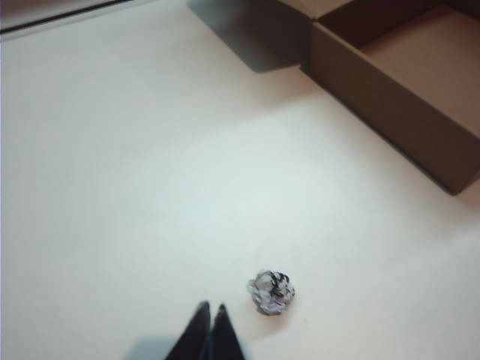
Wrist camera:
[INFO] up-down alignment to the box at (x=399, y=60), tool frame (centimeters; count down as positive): -1.5
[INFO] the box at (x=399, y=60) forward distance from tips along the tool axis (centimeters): 31.9
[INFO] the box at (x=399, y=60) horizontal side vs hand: right
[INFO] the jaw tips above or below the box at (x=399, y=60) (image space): below
